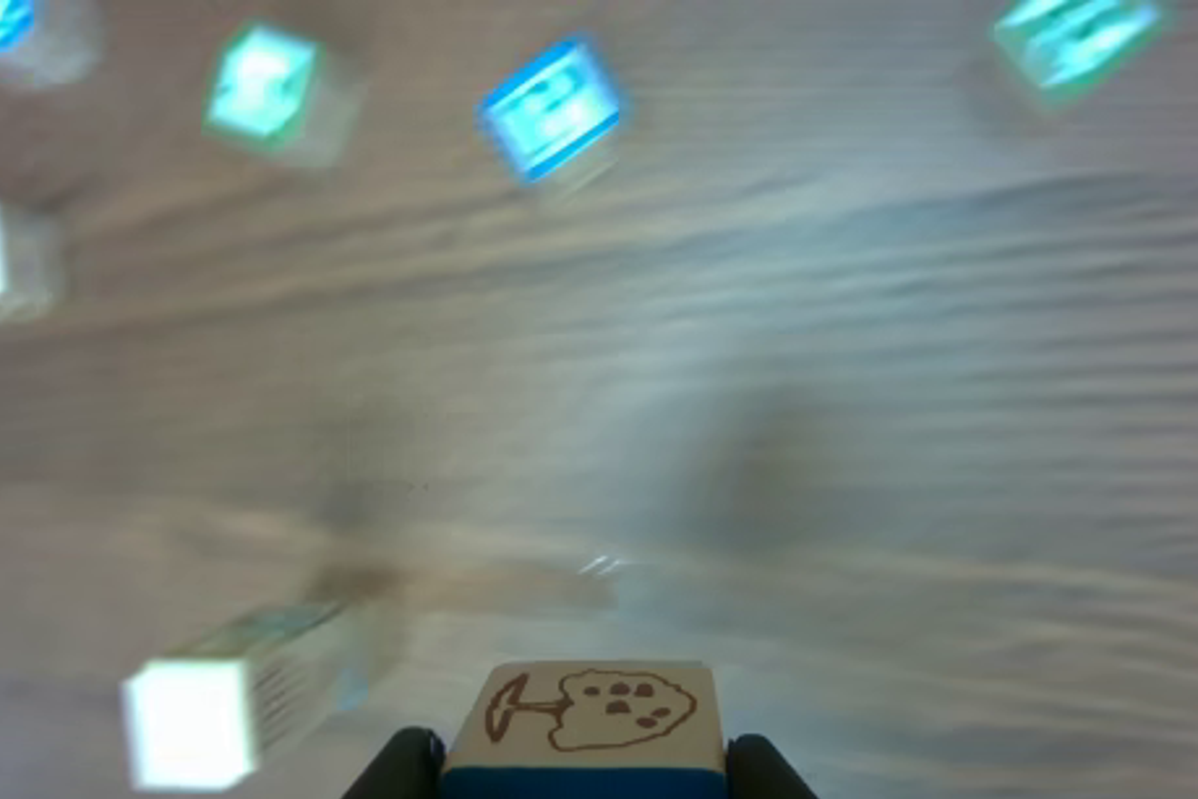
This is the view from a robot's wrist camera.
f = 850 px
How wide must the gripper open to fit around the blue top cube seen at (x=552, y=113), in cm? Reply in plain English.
The breadth of the blue top cube seen at (x=552, y=113) is about 3.6 cm.
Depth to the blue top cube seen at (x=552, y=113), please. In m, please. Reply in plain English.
The camera is separated from the blue top cube seen at (x=552, y=113) by 0.245 m.
